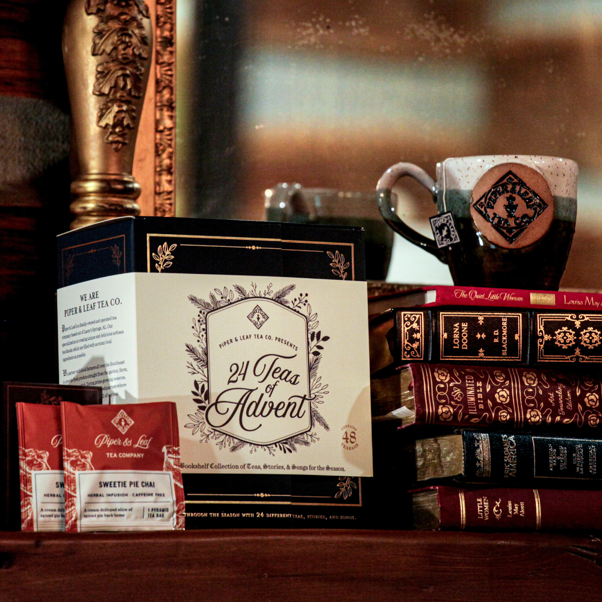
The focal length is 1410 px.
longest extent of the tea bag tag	2.5 cm
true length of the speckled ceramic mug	14.5 cm
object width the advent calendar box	17.0 cm
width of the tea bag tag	1.7 cm
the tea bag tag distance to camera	104.6 cm
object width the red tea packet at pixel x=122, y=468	7.7 cm
